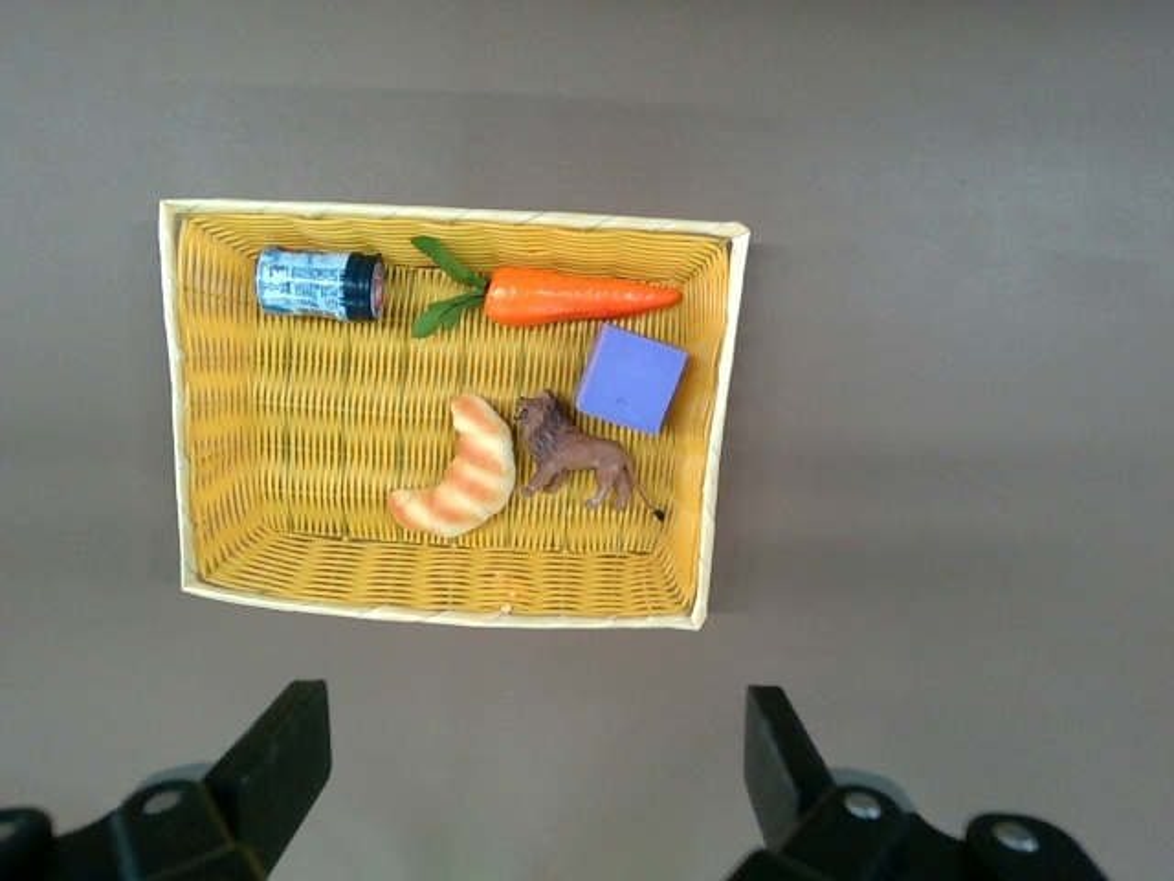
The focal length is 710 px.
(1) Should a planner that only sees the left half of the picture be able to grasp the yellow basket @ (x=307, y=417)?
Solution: yes
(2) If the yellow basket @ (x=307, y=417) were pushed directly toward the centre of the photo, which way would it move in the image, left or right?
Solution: right
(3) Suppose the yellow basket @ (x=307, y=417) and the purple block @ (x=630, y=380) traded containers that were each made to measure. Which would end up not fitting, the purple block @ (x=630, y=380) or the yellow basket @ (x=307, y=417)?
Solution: the yellow basket
